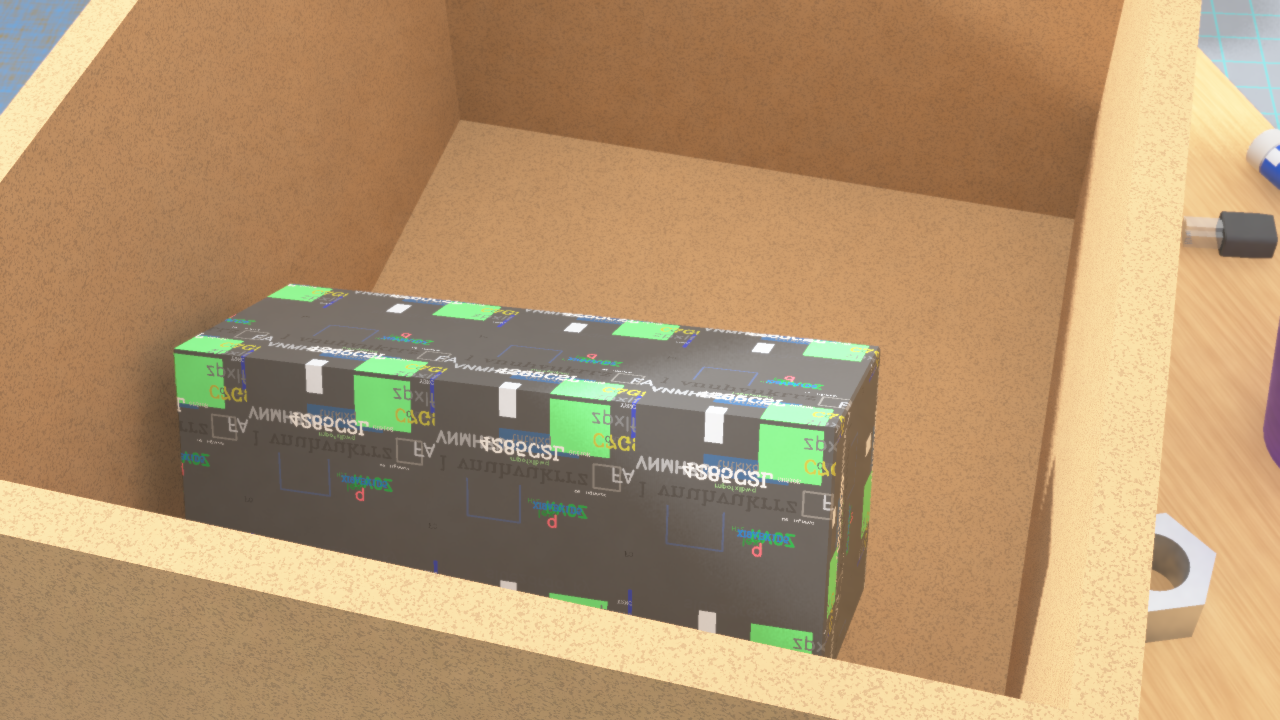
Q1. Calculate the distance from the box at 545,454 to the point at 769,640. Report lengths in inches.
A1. 3.2 in

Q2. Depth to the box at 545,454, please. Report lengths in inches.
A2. 19.3 in

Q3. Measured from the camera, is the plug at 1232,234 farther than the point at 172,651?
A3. yes

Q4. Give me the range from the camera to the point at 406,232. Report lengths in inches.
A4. 28.9 in

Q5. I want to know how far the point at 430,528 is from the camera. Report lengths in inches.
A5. 20.0 in

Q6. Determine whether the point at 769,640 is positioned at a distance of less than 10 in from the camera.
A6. no

